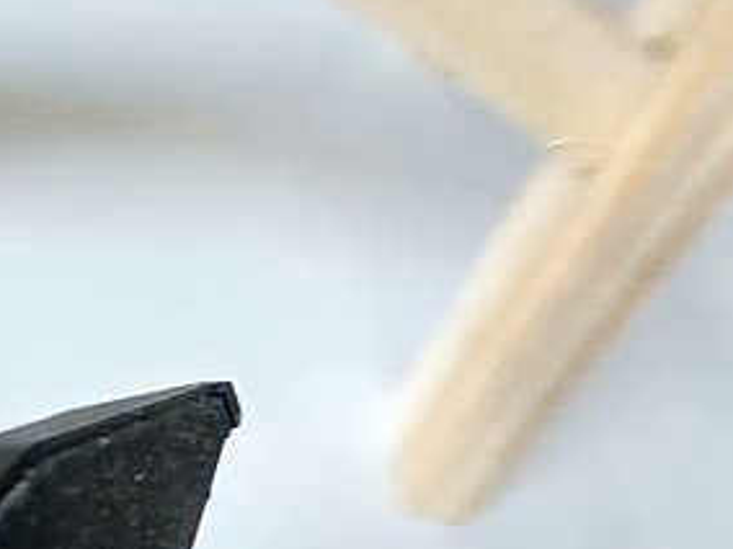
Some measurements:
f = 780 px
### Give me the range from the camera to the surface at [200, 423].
Roughly 10.0 centimetres.

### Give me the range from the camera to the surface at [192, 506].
Roughly 9.8 centimetres.

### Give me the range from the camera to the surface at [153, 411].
Roughly 9.0 centimetres.

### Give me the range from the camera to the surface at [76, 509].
Roughly 7.7 centimetres.

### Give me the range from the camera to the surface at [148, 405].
Roughly 9.0 centimetres.

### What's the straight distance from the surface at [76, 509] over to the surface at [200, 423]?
Roughly 2.4 centimetres.

